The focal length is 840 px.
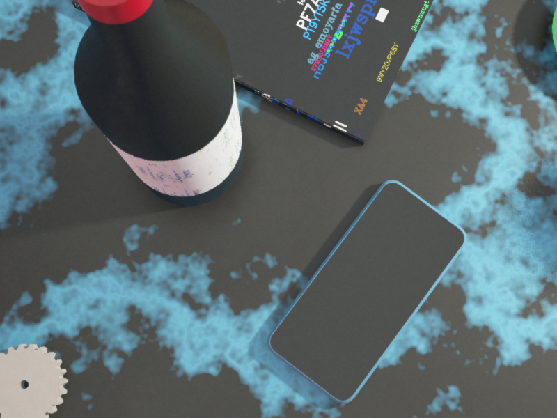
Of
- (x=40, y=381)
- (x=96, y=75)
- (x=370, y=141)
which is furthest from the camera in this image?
(x=370, y=141)

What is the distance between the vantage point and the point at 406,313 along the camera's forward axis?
0.568 metres

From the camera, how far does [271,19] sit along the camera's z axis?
1.957 feet

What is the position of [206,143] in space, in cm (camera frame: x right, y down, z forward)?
(-3.7, -3.4, 43.4)

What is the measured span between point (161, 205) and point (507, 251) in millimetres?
242

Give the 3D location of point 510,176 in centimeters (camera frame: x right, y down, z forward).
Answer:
(16.2, -2.3, 59.1)

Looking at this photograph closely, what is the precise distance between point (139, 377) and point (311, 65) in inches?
9.64

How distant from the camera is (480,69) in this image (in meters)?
0.603

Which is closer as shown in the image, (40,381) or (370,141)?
(40,381)

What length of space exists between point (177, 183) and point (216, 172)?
0.99 inches

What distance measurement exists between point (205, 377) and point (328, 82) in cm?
22.0

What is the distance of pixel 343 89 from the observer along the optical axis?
0.589 metres

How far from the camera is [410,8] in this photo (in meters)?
0.599

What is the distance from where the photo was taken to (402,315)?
56.8 cm

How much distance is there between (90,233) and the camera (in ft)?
1.910

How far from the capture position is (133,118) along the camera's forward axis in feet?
1.263

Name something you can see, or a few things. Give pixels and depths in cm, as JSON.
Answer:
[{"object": "gear", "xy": [37, 378], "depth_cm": 55.7}, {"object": "phone", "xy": [366, 291], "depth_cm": 57.0}]

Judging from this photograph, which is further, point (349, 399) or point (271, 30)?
point (271, 30)
